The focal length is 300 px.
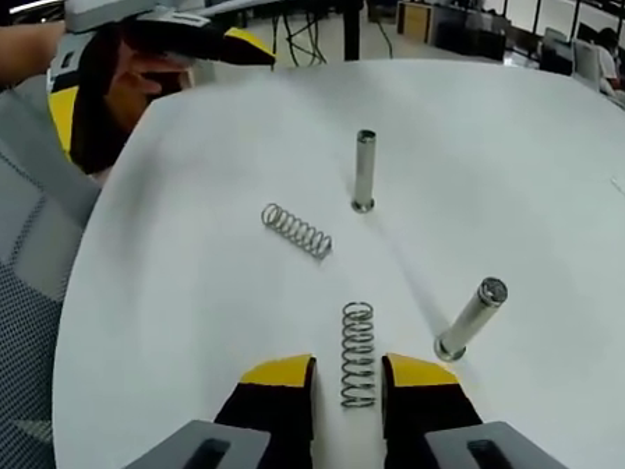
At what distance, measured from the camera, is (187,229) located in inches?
8.20

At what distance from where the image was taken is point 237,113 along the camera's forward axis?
353mm

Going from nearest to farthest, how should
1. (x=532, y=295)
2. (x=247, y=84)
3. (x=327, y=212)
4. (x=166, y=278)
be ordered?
(x=532, y=295) < (x=166, y=278) < (x=327, y=212) < (x=247, y=84)

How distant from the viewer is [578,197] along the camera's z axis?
20.3 centimetres

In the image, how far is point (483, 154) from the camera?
0.833ft

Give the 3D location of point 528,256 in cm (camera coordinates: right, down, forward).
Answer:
(14.7, 1.6, 16.5)

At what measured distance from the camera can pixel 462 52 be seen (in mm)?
3723

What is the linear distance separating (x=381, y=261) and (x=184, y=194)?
0.566ft

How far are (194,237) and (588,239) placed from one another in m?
0.313

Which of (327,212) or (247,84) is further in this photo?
(247,84)

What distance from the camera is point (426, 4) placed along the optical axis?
3462 mm

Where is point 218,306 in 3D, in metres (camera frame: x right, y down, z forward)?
(-0.055, 0.041, 0.161)

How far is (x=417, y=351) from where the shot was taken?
134mm

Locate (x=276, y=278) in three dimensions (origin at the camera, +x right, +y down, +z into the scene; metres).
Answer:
(-0.021, 0.026, 0.172)

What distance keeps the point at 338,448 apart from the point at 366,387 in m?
0.033

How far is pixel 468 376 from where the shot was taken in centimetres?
11.9

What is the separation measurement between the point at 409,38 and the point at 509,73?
185.21 inches

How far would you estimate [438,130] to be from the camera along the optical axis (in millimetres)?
290

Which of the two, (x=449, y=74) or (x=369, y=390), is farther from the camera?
(x=449, y=74)

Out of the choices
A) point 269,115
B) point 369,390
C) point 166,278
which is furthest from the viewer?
point 269,115

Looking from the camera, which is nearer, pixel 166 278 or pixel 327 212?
pixel 166 278

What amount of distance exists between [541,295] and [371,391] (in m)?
0.123

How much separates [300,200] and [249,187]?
48 mm
